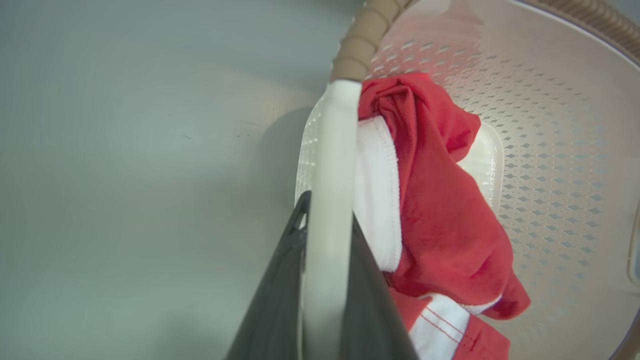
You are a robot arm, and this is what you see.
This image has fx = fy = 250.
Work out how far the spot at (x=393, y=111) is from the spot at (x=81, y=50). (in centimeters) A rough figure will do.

Roughly 26 cm.

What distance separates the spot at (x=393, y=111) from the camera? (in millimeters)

The depth is 145 mm.

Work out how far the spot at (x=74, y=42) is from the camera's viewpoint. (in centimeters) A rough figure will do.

That's 19 cm.

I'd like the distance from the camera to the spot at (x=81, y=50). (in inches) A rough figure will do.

Around 8 in.

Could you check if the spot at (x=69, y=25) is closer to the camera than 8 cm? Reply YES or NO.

NO

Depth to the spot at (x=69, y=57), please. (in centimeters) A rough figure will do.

About 19 cm.

